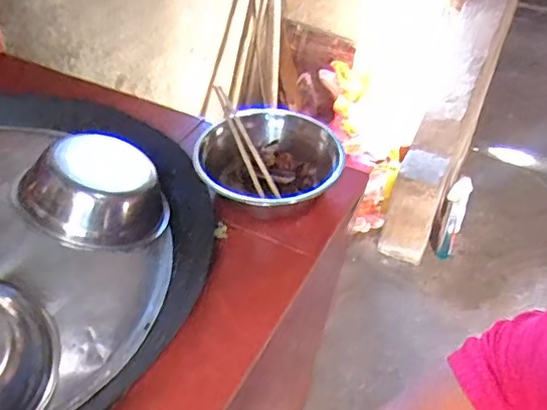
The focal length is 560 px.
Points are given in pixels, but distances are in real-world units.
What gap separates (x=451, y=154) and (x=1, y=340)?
143.2cm

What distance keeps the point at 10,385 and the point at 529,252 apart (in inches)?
67.57

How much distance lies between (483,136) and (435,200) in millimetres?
1068

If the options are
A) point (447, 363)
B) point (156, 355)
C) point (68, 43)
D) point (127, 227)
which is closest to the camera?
point (447, 363)

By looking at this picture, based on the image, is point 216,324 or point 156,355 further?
point 216,324

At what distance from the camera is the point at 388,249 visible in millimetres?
1812

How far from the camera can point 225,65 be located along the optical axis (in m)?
2.010

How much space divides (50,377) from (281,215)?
0.358 meters

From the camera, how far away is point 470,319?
1666 millimetres

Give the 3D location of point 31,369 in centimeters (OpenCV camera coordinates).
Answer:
(-26.1, 17.7, 60.9)

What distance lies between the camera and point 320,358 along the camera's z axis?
5.090ft

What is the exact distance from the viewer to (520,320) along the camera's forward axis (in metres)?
0.389

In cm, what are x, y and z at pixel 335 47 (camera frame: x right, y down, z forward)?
(24.5, -62.4, 223.8)

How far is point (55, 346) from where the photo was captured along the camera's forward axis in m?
0.635

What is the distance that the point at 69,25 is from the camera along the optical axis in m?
1.304

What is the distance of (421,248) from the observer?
71.02 inches

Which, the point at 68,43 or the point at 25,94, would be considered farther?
the point at 68,43

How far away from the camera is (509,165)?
7.265 ft

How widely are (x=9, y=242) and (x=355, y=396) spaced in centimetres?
110.3

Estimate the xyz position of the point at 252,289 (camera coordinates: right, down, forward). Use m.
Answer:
(-0.027, 0.113, 0.750)

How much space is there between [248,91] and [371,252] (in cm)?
79.0

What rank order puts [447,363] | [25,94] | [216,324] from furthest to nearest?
[25,94]
[216,324]
[447,363]

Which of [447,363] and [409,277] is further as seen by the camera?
[409,277]
